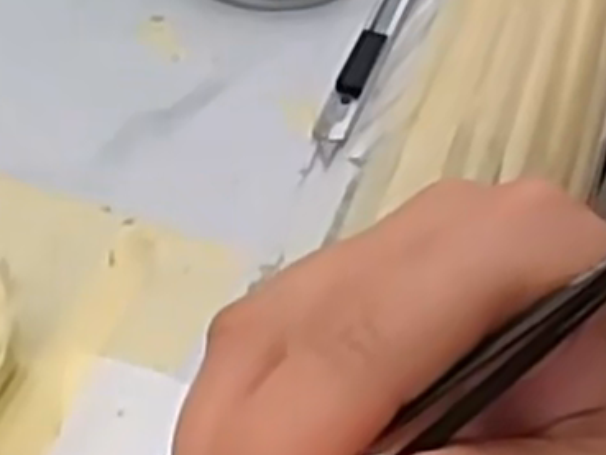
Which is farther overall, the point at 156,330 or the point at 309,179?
the point at 309,179

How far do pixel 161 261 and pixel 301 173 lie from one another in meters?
0.060

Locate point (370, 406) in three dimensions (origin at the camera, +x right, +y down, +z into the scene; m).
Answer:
(0.009, 0.024, 0.162)

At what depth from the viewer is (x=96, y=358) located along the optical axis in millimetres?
322

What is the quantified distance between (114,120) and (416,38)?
0.115 metres

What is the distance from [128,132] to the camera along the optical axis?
15.36 inches

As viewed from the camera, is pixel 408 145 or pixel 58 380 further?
pixel 408 145

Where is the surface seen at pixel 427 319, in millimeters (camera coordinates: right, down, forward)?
(17, 13, 168)

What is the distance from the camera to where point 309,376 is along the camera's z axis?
0.164 meters

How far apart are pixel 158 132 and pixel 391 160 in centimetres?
7.8

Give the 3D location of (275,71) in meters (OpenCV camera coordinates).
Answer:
(-0.010, -0.055, 0.419)

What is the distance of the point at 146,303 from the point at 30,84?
10.5 centimetres

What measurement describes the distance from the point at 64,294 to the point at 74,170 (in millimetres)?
57

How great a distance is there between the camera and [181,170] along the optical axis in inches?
14.97

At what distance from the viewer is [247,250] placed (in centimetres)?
35.6

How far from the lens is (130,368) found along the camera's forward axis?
1.054ft

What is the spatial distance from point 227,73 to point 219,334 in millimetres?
244

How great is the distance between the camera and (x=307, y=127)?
396 mm

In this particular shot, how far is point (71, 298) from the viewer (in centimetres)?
33.4

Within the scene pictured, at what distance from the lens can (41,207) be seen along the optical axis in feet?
1.169

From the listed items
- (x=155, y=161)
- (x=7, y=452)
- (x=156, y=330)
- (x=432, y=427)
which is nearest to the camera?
(x=432, y=427)

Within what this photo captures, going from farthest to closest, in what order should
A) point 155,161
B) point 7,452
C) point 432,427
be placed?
point 155,161 > point 7,452 > point 432,427

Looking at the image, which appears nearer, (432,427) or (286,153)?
(432,427)
